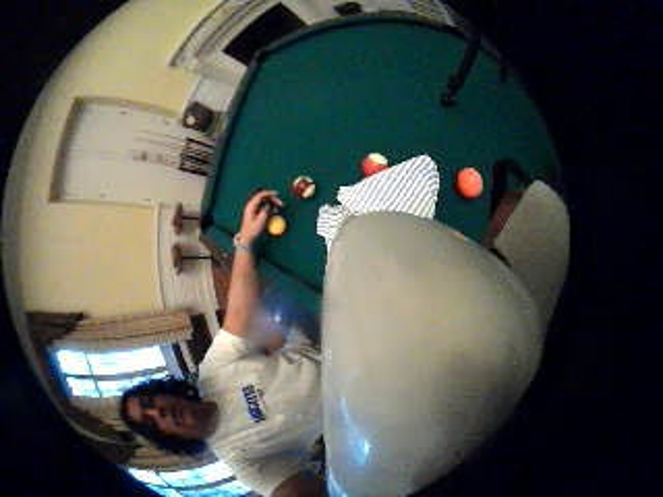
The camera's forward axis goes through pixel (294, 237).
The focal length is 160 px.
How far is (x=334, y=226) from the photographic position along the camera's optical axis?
36.6 centimetres

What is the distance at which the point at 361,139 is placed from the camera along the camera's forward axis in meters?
0.343

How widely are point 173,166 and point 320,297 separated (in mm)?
2852

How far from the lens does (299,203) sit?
46.2cm

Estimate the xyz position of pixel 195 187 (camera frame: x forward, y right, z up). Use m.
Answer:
(2.376, -1.662, 0.861)

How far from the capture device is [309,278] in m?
0.438

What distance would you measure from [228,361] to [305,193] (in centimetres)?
57.3

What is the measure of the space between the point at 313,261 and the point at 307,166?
0.899ft

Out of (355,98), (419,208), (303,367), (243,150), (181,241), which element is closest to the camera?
(419,208)

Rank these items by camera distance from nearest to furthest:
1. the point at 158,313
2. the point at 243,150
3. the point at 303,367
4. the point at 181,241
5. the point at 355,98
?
the point at 355,98 < the point at 303,367 < the point at 243,150 < the point at 158,313 < the point at 181,241

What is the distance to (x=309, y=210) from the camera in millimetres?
439

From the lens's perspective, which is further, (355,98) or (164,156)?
(164,156)

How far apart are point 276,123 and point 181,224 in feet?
6.816

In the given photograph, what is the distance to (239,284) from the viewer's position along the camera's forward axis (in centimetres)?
46.8

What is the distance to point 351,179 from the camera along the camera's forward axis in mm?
365

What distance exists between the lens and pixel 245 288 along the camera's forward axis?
47.1 centimetres

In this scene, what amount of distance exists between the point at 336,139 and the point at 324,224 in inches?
9.41

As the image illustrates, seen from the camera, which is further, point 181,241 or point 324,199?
point 181,241

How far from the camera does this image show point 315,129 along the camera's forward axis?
423 mm

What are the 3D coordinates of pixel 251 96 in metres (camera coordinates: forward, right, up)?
(0.656, -0.226, 0.761)

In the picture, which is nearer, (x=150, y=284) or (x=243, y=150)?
(x=243, y=150)

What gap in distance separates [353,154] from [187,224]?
2674mm

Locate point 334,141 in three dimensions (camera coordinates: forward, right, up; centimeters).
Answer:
(38.8, 11.0, 26.3)
